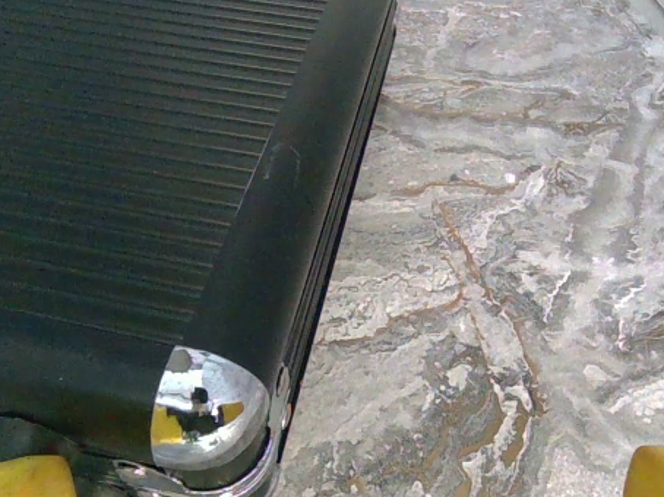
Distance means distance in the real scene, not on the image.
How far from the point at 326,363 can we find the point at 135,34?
101 mm

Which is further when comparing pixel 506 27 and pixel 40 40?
pixel 506 27

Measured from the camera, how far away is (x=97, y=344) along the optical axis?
0.306ft

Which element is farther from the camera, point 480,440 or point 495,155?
point 495,155

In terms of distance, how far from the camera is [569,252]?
0.191 metres

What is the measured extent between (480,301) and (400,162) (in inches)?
2.55

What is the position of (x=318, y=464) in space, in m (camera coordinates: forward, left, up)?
(0.145, 0.004, -0.056)

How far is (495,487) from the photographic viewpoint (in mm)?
143

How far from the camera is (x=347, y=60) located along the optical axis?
148mm

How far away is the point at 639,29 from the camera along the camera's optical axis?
28.1 centimetres

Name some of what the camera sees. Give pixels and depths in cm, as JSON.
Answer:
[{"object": "ribbed black hard case", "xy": [107, 117], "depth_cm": 12.7}]

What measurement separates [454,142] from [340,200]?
90mm

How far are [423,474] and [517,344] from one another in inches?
1.96

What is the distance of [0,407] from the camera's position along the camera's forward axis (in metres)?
0.094

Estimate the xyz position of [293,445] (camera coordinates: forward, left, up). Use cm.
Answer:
(14.8, 1.0, -5.1)

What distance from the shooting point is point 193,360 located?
9.3cm

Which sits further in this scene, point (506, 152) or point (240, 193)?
point (506, 152)

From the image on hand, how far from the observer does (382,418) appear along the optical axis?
6.03 inches
